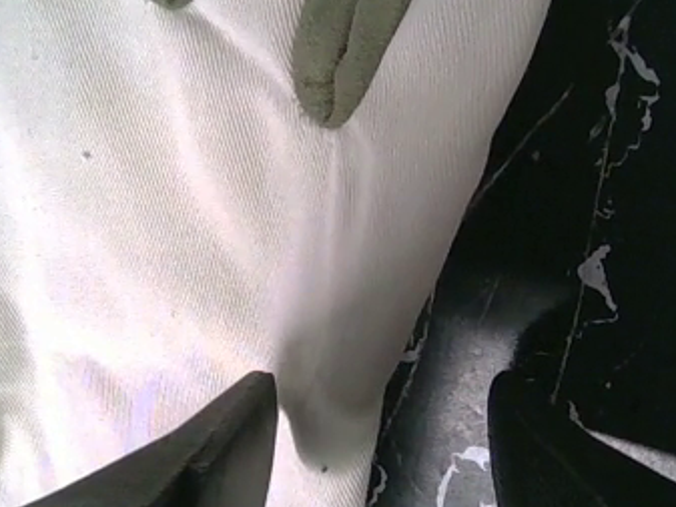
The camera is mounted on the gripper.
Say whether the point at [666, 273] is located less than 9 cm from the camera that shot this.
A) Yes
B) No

B) No

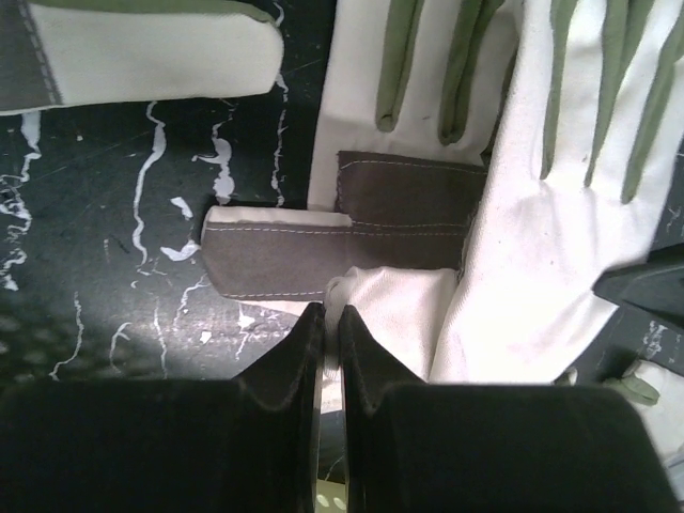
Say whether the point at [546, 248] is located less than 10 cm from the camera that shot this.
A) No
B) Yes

A) No

